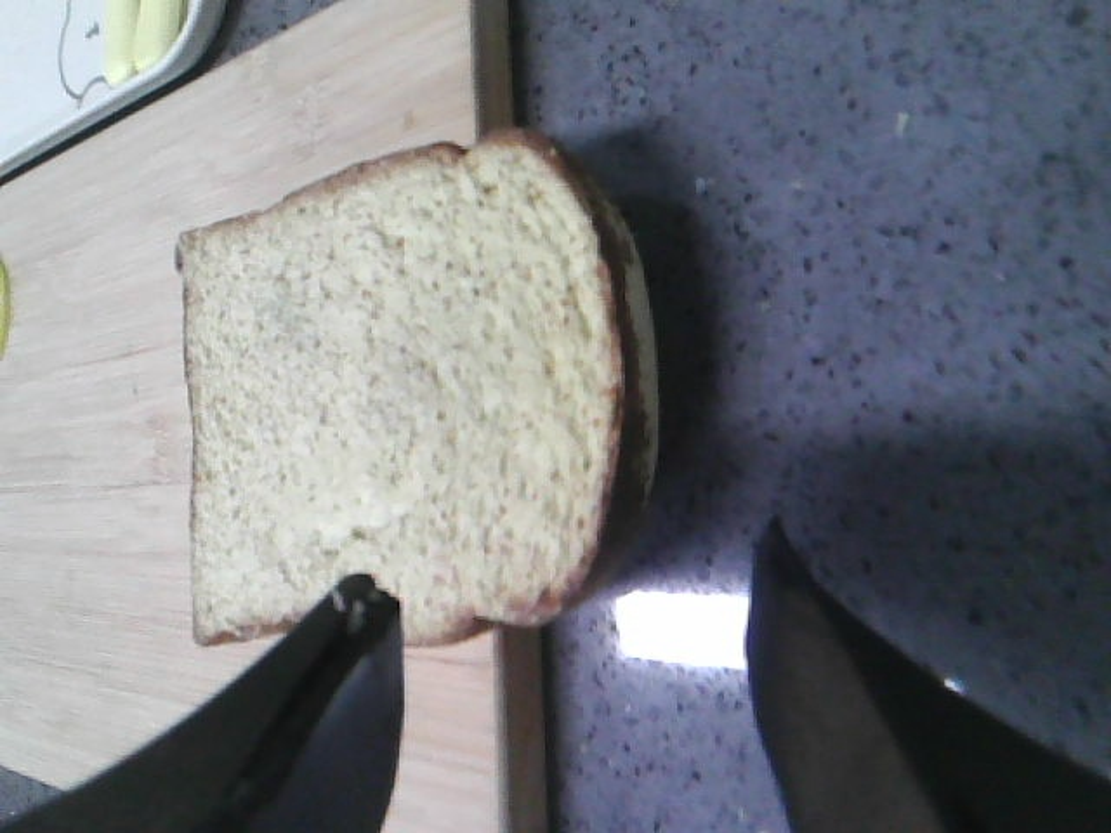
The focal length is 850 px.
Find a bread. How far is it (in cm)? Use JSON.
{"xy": [422, 354], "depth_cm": 19.7}
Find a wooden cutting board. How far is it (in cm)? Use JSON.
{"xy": [372, 78], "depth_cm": 23.6}
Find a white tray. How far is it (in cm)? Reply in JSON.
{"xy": [56, 94], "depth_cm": 36.7}
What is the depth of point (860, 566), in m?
0.167
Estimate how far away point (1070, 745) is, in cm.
14.5
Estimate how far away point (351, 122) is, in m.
0.241
